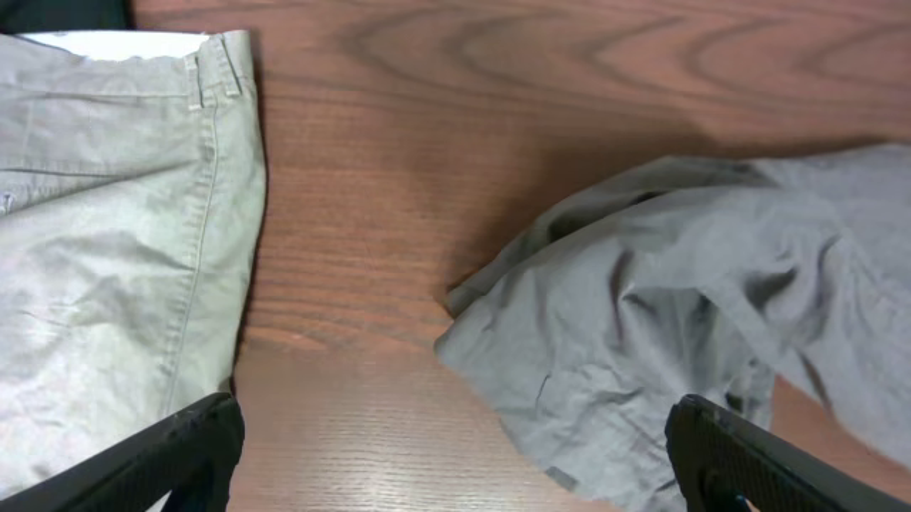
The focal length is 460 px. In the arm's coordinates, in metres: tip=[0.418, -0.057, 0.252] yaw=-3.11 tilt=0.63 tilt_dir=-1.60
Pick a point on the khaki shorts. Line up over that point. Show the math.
Khaki shorts: pixel (134, 172)
Going straight down, the gripper lands at: (440, 362)
Offset right in the picture ≈ -0.228 m
Offset up in the picture ≈ 0.131 m
Picture right, in the arm's axes = (cos(yaw), sin(yaw)) = (cos(-3.11), sin(-3.11)) = (-1.000, -0.032)
Picture up, in the arm's axes = (-sin(yaw), cos(yaw)) = (0.032, -1.000)
Move = offset right × picture right + offset up × picture up = -0.228 × (-1.000, -0.032) + 0.131 × (0.032, -1.000) = (0.232, -0.124) m
New position = tip + move = (0.418, -0.057) + (0.232, -0.124) = (0.650, -0.181) m
Length of the move = √(0.232² + (-0.124)²) = 0.263 m
Lined up before moving (within 0.02 m)? 0.263 ≥ 0.02, so no
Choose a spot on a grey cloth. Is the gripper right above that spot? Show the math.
Grey cloth: pixel (709, 276)
Going straight down, the gripper lands at: (440, 362)
Offset right in the picture ≈ 0.144 m
Offset up in the picture ≈ 0.050 m
Picture right, in the arm's axes = (cos(yaw), sin(yaw)) = (cos(-3.11), sin(-3.11)) = (-1.000, -0.032)
Picture up, in the arm's axes = (-sin(yaw), cos(yaw)) = (0.032, -1.000)
Move = offset right × picture right + offset up × picture up = 0.144 × (-1.000, -0.032) + 0.050 × (0.032, -1.000) = (-0.142, -0.055) m
New position = tip + move = (0.418, -0.057) + (-0.142, -0.055) = (0.276, -0.112) m
Length of the move = √((-0.142)² + (-0.055)²) = 0.152 m
Lined up (within 0.02 m)? 0.152 ≥ 0.02, so no
